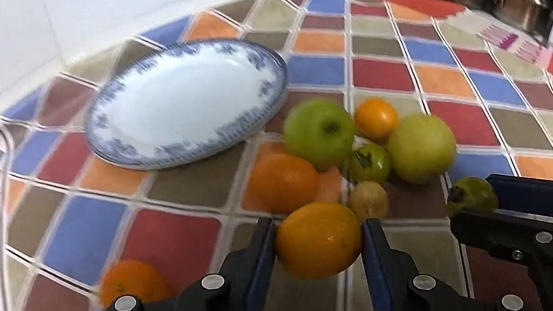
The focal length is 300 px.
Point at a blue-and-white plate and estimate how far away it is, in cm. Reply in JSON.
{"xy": [192, 99], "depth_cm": 28.0}
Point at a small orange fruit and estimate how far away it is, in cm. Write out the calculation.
Location: (376, 117)
Edge pixels: (364, 135), (386, 101)
Size in pixels = sqrt((386 - 364)**2 + (135 - 101)**2) = 40 px
True size ~ 3.3 cm
Depth = focal length * true size / size in pixels = 300 * 3.3 / 40 = 24.8 cm
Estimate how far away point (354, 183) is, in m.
0.213
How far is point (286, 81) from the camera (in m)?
0.282
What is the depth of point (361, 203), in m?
0.176
